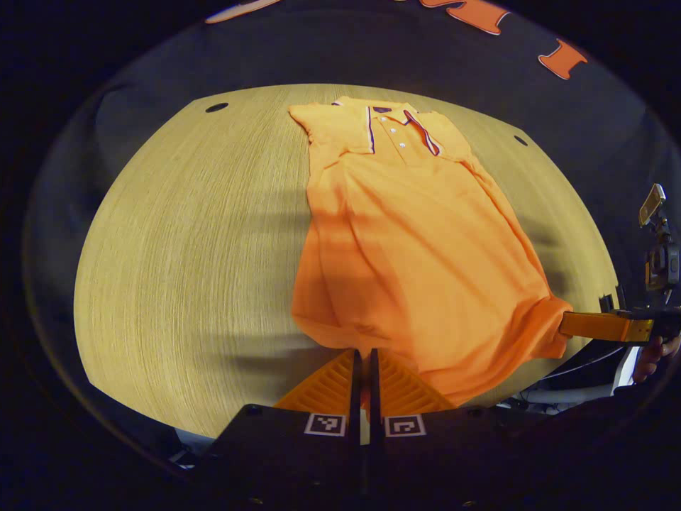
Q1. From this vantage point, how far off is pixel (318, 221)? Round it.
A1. Roughly 23cm.

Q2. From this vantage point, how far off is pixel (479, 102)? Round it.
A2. Roughly 45cm.

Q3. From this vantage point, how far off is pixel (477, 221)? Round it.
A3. Roughly 24cm.

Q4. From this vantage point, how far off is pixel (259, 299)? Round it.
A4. Roughly 19cm.

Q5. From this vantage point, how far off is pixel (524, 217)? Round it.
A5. Roughly 27cm.

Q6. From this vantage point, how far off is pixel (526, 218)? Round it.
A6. Roughly 27cm.

